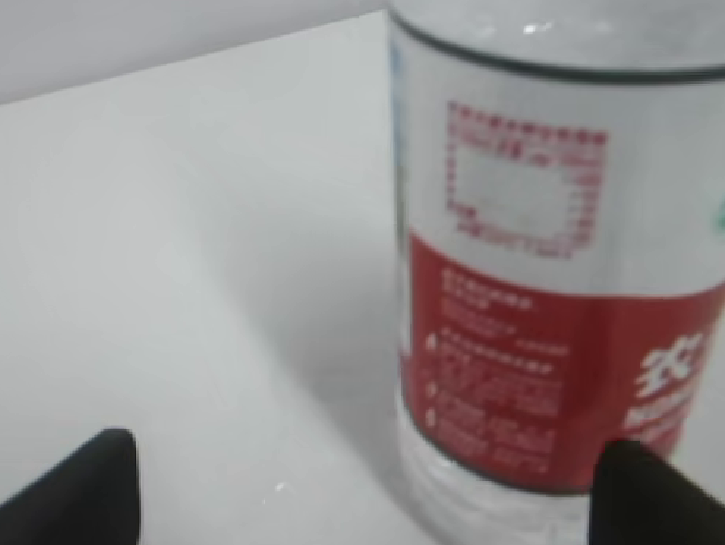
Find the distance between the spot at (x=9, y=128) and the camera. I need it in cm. 31.9
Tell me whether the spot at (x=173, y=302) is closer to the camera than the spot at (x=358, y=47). yes
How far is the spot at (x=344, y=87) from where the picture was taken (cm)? 35.7
